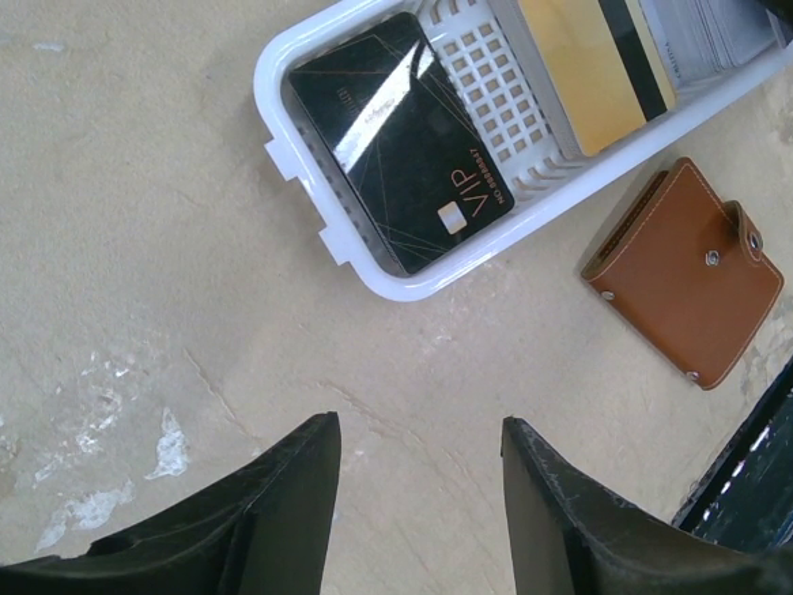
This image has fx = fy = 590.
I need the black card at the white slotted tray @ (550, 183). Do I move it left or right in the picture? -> Right.
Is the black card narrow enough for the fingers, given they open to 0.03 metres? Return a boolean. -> False
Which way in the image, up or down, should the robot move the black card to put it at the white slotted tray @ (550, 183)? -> Down.
